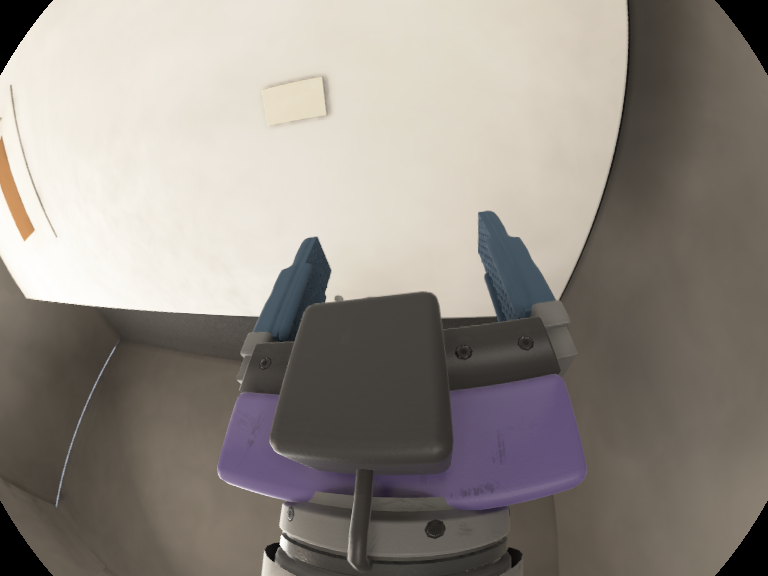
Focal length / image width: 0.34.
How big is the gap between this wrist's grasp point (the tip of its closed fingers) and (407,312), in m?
0.11

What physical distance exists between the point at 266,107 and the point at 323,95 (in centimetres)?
6.6

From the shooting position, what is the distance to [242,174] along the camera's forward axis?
0.28 metres

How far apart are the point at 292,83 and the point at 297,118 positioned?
4.1 centimetres

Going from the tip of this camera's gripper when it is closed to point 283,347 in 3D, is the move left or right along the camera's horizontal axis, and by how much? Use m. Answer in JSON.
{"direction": "left", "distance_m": 0.042}

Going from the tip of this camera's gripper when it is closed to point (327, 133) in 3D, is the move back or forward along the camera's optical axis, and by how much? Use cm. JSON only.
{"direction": "forward", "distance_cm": 9.2}

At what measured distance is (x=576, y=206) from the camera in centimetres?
28.1

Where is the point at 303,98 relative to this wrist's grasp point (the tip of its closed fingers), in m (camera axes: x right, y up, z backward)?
(-0.093, 0.169, -0.061)

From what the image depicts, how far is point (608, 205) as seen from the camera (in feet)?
2.97

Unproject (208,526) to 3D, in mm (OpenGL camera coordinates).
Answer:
(-1235, -1679, -1011)

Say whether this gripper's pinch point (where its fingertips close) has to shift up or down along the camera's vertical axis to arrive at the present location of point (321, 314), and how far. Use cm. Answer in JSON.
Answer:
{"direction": "down", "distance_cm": 3.3}

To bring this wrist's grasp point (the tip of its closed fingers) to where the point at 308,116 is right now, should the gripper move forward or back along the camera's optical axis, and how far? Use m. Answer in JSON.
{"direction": "forward", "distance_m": 0.075}

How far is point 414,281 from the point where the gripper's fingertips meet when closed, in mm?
236

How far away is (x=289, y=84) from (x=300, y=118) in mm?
42

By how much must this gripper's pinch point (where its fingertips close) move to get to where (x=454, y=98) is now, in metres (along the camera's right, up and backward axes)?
(0.063, 0.166, -0.059)

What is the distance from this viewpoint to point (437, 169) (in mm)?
272

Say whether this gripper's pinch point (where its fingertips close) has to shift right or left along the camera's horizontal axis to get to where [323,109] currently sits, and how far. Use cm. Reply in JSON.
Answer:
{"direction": "left", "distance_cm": 7.2}

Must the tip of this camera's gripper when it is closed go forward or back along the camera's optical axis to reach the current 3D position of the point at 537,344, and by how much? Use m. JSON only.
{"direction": "back", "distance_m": 0.093}

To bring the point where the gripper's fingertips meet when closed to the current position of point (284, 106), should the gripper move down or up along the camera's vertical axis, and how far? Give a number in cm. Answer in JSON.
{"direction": "up", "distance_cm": 16.5}

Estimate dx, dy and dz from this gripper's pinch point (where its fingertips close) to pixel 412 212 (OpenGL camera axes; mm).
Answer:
(26, 64, -156)
